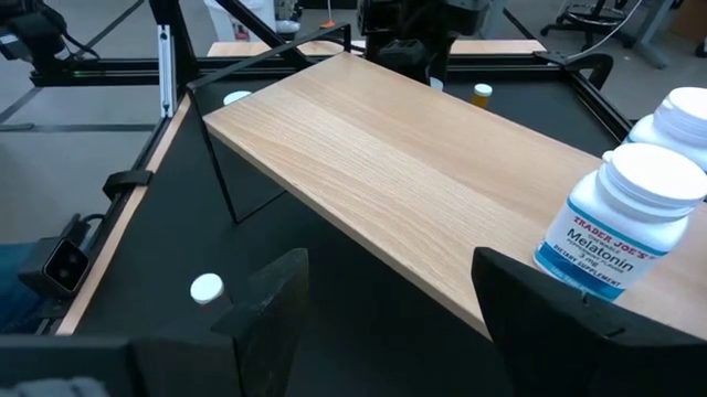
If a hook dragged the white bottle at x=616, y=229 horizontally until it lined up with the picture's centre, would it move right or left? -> left
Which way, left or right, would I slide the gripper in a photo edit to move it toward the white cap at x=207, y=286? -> left
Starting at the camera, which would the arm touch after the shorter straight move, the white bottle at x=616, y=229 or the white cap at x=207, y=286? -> the white bottle
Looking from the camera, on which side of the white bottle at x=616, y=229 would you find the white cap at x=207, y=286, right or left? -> left
